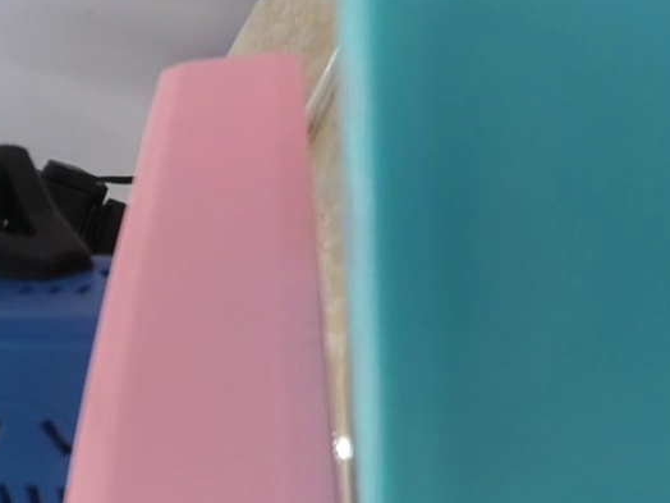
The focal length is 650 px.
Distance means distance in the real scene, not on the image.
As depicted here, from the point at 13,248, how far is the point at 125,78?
60.3cm

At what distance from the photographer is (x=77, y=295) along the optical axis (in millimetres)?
122

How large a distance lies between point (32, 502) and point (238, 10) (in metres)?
0.613

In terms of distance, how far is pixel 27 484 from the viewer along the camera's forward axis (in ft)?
0.374

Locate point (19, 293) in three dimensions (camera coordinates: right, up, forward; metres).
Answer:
(-0.065, -0.009, 0.128)

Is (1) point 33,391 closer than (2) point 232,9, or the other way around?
(1) point 33,391

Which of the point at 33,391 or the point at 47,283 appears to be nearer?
the point at 33,391

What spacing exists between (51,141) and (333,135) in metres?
0.509

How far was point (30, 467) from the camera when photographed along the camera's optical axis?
0.113 meters

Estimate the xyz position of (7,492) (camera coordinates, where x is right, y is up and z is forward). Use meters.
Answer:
(-0.063, -0.046, 0.114)

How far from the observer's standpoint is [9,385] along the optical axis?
0.362 ft

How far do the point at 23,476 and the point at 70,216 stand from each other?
1.423 ft

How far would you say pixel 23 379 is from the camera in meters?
0.110

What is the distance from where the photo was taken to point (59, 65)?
0.670 metres

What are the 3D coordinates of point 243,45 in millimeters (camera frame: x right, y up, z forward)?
(-86, 193, 594)

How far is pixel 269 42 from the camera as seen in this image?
52.5cm

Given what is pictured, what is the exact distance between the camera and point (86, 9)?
628 millimetres

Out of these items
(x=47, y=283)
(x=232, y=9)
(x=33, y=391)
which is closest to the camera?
(x=33, y=391)

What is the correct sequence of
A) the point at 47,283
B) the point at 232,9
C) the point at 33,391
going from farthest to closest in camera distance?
the point at 232,9
the point at 47,283
the point at 33,391

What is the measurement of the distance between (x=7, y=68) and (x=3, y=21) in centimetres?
5.7

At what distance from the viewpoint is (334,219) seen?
0.330m

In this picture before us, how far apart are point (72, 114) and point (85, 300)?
669 millimetres
